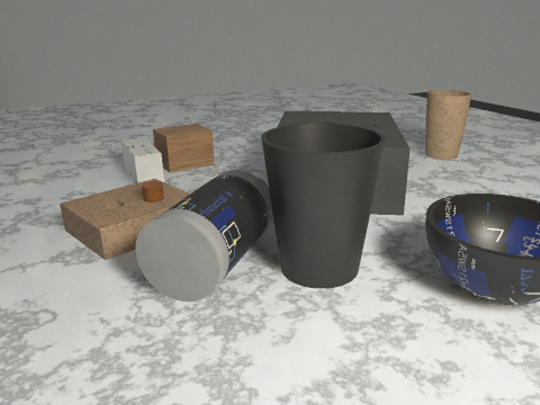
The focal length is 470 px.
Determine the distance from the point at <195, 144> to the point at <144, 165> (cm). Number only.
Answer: 8.0
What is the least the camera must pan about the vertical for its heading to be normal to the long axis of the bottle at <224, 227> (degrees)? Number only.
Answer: 70
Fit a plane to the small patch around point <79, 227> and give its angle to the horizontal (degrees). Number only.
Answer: 90
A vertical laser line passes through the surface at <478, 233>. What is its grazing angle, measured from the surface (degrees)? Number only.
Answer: 33
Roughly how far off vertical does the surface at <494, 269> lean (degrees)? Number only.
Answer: 8
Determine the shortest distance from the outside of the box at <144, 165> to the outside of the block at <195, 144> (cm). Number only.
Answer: 1.1
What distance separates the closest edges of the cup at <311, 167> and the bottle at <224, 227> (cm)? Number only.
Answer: 1.4
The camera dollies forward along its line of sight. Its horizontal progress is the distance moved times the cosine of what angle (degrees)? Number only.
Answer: 22
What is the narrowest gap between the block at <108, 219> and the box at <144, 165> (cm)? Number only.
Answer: 5.8
